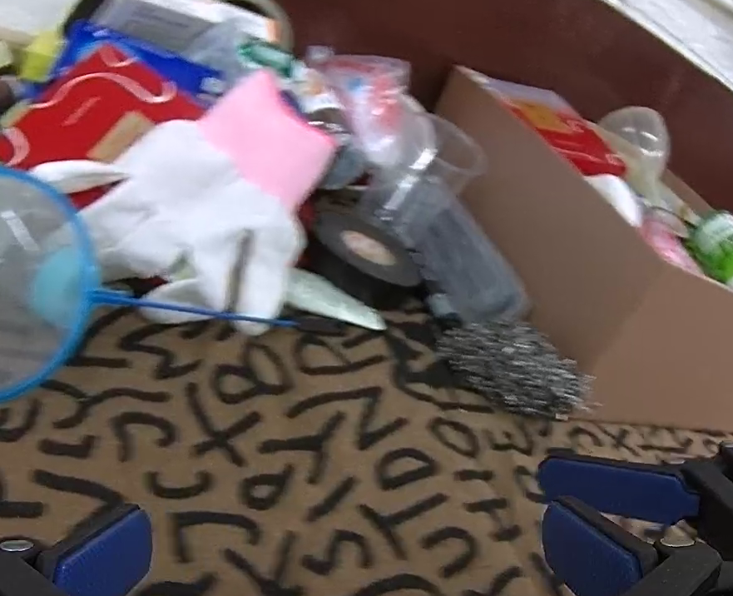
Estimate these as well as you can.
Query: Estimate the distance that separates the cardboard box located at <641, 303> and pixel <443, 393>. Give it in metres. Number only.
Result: 0.118
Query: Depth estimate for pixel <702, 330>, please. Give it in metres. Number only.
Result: 0.338
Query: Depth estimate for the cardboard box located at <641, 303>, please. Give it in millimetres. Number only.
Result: 309
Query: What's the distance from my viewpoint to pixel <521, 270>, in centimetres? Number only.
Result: 39.6
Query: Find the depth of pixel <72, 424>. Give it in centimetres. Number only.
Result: 21.5
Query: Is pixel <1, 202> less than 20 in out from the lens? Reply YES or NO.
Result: YES.
